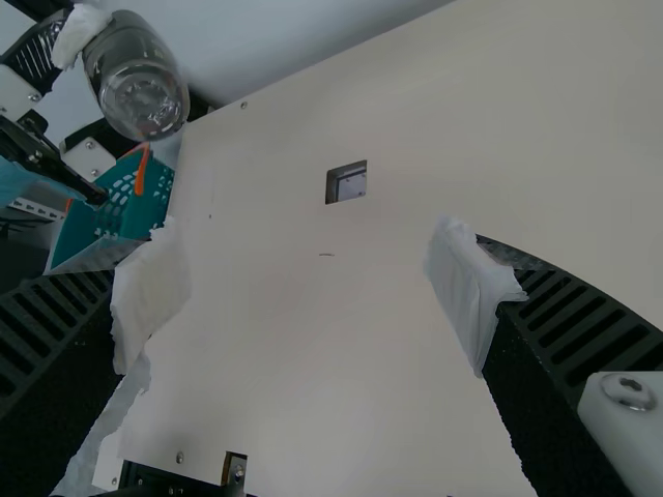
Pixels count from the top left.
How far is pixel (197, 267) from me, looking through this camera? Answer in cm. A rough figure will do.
66
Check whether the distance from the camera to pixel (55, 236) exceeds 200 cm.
no
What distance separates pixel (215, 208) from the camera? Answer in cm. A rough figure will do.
67
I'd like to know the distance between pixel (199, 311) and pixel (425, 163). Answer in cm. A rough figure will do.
40
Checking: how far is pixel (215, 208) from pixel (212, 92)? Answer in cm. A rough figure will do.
26
